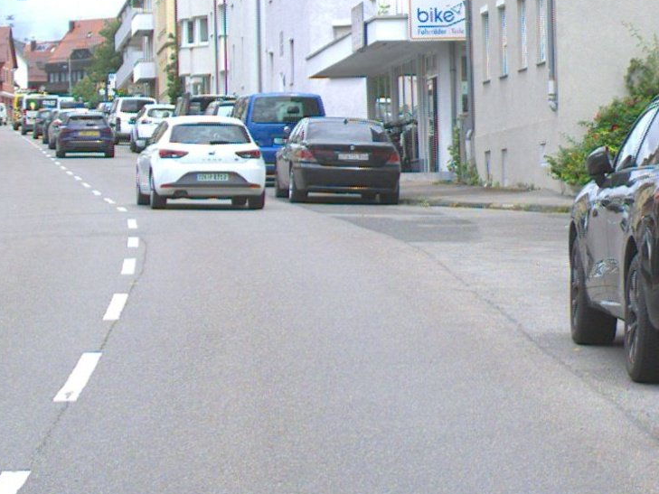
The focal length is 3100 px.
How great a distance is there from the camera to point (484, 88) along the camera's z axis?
6551 cm

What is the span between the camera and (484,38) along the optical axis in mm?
64732

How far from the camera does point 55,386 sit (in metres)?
16.6

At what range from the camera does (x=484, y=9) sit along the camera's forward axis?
64.7m

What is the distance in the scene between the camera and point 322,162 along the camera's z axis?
173 ft

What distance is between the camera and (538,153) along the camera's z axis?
181 feet

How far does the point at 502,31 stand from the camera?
59216 mm

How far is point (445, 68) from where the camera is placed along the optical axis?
226ft

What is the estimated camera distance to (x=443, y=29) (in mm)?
64633
